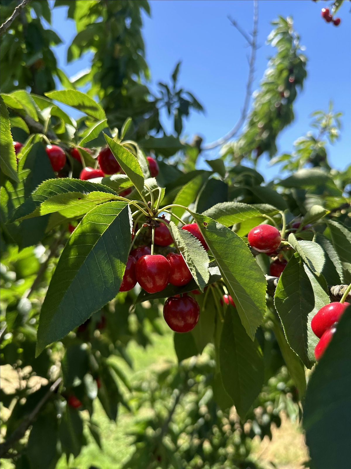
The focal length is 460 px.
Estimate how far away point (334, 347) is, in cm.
17.2
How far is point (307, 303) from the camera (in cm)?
24.1
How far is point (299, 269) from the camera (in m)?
0.253
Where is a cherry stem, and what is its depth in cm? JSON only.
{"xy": [152, 240], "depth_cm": 27.1}
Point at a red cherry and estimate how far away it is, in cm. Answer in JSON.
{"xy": [152, 273], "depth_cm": 24.8}
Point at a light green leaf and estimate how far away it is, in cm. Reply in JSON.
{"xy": [87, 272], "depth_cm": 23.3}
